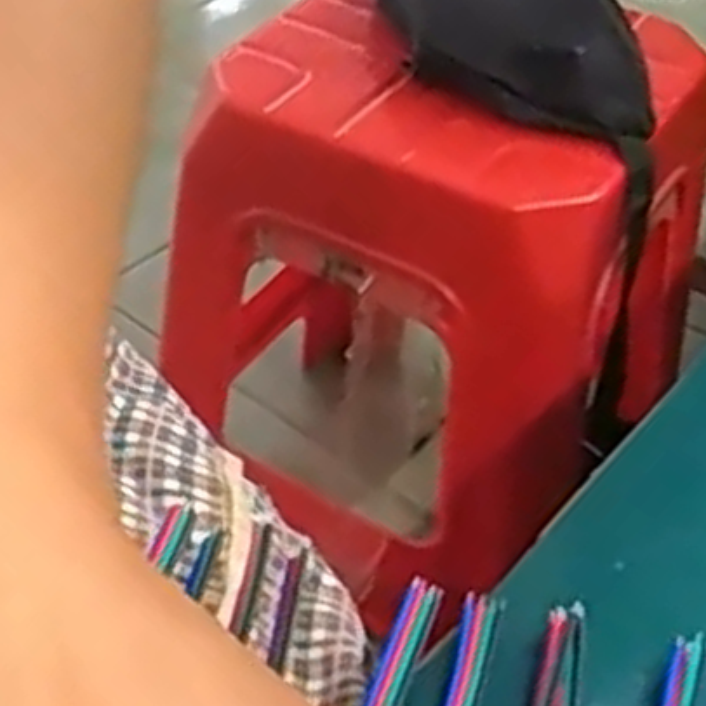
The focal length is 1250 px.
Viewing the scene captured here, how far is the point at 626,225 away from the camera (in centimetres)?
77.5

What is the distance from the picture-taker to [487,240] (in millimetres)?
742

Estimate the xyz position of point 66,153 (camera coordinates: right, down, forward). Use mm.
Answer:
(-48, -34, 207)

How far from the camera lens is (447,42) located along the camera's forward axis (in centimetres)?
76.0

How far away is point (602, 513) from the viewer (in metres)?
0.255

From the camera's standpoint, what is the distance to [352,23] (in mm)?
893

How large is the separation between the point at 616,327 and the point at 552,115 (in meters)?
0.144

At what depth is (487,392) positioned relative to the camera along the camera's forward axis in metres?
0.792

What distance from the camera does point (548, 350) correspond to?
2.487ft

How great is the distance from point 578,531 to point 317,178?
0.566m

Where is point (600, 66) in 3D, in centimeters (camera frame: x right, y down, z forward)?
(15.0, -17.5, 75.8)

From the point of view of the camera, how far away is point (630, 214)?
30.47 inches

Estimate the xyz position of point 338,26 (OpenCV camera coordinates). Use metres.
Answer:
(-0.011, -0.238, 0.895)

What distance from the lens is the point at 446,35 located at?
76.2cm

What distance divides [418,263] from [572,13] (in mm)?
190
